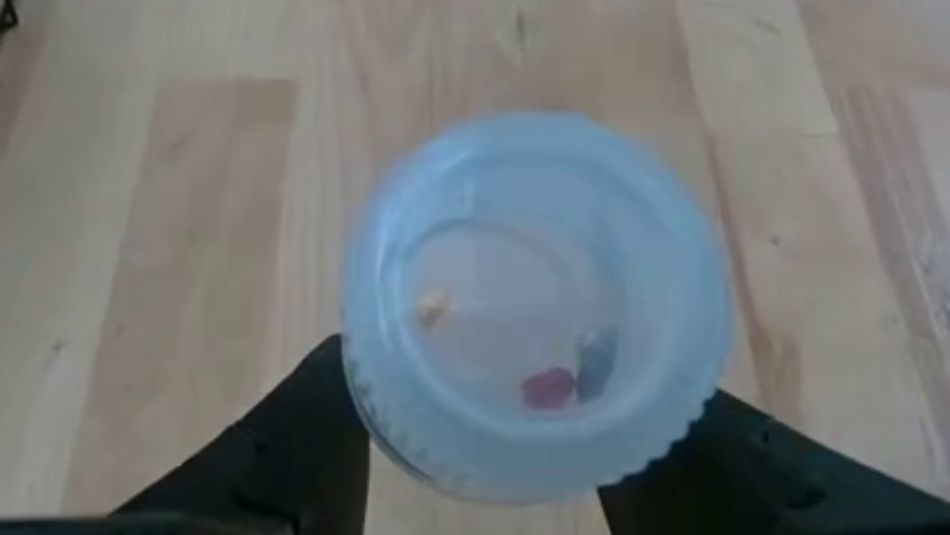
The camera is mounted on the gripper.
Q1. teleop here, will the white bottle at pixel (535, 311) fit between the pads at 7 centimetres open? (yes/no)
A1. yes

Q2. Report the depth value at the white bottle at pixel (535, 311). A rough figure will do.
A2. Looks like 7 centimetres.

